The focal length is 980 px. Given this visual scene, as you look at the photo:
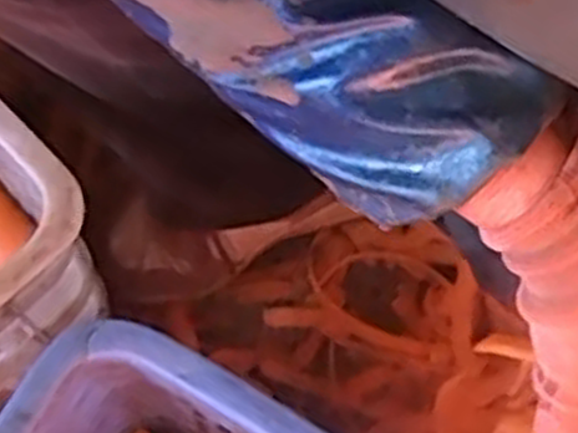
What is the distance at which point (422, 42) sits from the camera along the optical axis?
0.995 feet

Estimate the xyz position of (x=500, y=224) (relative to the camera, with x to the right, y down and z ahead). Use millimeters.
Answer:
(72, 3, 330)

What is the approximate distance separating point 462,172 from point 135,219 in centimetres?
47.3

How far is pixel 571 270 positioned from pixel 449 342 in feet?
1.400

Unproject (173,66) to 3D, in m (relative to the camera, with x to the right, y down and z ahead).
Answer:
(-0.064, -0.083, 0.544)

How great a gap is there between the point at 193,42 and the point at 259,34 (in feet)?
0.097

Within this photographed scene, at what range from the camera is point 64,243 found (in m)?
0.485

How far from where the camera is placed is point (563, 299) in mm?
328

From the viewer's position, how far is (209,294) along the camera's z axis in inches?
29.79

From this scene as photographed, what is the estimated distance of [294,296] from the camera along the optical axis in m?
0.776

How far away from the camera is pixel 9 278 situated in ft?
1.565

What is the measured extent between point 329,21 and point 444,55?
39 mm

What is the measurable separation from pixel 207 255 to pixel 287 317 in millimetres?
87

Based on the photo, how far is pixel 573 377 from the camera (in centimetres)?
33.6

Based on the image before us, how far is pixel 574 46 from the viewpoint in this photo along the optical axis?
220 millimetres

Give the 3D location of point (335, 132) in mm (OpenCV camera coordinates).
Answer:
(16, -28, 332)

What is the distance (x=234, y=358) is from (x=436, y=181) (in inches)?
17.96

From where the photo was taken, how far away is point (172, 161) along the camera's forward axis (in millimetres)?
638
